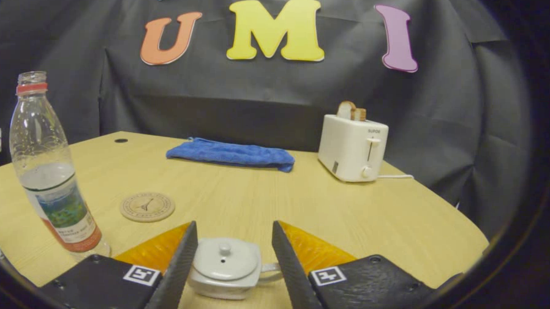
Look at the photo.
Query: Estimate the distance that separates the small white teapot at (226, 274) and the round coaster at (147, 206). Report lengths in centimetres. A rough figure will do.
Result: 22
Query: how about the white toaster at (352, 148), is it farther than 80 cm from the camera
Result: No
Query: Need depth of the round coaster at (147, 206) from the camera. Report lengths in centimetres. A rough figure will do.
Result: 25
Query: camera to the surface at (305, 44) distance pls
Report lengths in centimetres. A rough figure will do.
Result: 58
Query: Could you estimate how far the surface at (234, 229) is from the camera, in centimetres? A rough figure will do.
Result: 25
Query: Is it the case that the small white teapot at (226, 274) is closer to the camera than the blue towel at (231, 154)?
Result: Yes
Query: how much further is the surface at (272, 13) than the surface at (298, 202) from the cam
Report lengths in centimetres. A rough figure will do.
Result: 20
